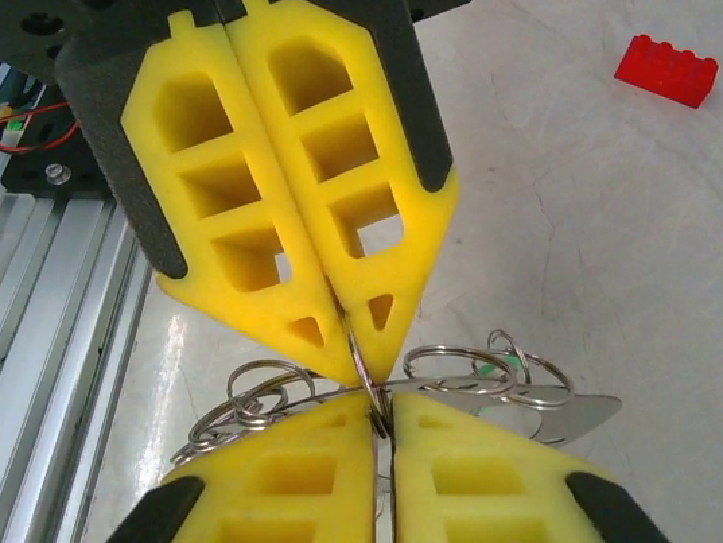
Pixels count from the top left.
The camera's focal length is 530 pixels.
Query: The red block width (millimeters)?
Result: About 33 millimetres
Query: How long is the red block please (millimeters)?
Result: About 62 millimetres
